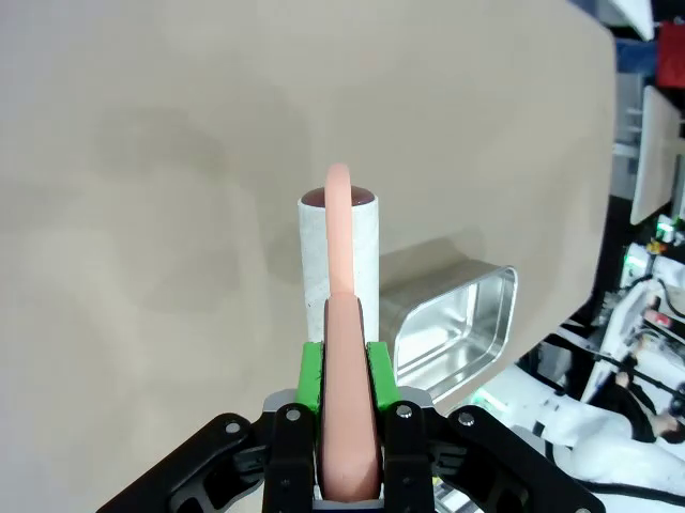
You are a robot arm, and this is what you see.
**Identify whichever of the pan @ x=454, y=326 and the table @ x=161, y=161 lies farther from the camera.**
The pan

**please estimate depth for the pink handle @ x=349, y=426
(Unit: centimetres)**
Approx. 10.4 cm

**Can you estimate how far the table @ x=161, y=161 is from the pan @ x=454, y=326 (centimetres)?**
Approx. 37.0 cm

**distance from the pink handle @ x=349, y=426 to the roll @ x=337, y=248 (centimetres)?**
Approx. 7.6 cm

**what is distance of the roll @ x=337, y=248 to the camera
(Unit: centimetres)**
Approx. 15.9 cm

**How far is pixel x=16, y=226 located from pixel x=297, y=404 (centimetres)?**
Approx. 20.8 cm

